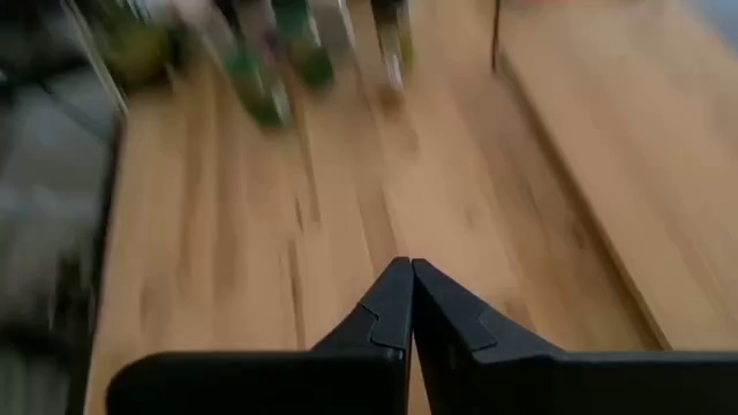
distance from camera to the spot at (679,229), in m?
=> 0.298 m
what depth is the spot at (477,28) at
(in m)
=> 0.491 m
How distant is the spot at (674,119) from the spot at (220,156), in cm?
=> 49.5 cm
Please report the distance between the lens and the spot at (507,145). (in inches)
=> 16.1 in
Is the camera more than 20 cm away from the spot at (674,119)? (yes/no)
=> yes
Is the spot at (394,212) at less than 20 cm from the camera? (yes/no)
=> no
